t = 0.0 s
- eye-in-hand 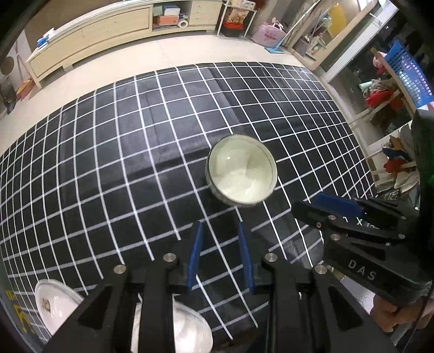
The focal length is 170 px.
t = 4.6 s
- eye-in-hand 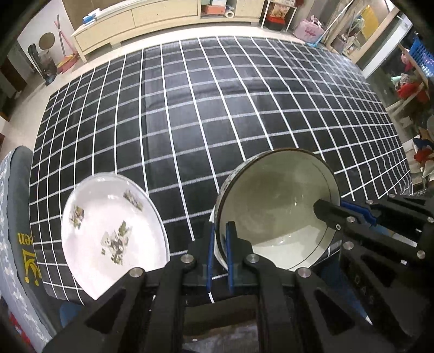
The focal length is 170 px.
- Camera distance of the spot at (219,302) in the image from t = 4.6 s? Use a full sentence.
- In camera coordinates, the spot at (219,302) in the image from t = 4.6 s has a depth of 201 mm.
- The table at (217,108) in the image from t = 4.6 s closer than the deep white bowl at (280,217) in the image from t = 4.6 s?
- no
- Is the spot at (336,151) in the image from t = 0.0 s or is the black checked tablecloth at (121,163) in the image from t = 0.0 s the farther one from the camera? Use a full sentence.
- Of the two, the spot at (336,151) in the image from t = 0.0 s and the black checked tablecloth at (121,163) in the image from t = 0.0 s, the farther is the spot at (336,151) in the image from t = 0.0 s.
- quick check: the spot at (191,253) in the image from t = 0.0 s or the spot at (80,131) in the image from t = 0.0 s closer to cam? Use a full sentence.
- Of the spot at (191,253) in the image from t = 0.0 s and the spot at (80,131) in the image from t = 0.0 s, the camera is closer to the spot at (191,253) in the image from t = 0.0 s.
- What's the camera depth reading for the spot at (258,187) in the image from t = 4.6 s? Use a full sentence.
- The distance between the lens and the spot at (258,187) in the image from t = 4.6 s is 145 mm.
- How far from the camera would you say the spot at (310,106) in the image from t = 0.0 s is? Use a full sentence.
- From the lens, the spot at (310,106) in the image from t = 0.0 s is about 358 mm away.
